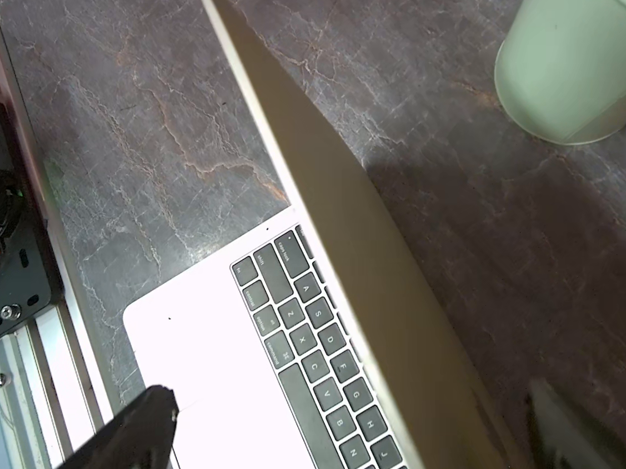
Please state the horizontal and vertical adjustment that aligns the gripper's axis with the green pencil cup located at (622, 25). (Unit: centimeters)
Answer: 12.0 centimetres right and 7.6 centimetres up, then it's aligned.
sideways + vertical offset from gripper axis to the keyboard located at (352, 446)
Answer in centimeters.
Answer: The sideways and vertical offset from the gripper's axis to the keyboard located at (352, 446) is 0.5 centimetres right and 16.9 centimetres down.
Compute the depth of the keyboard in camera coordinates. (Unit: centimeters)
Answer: Roughly 25.3 centimetres from the viewpoint.
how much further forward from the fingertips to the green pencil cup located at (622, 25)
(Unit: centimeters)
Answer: About 11.4 centimetres, forward only.
